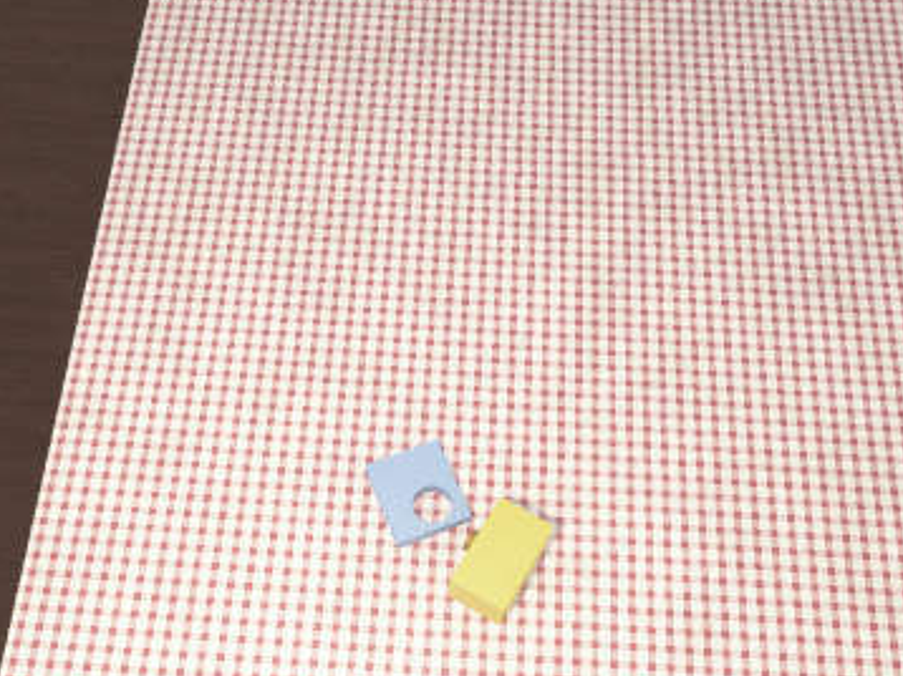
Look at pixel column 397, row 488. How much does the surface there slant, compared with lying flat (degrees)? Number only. 0
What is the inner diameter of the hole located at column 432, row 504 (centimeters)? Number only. 3.9
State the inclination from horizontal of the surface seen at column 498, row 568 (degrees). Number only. 0
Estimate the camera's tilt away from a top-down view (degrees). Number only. 30
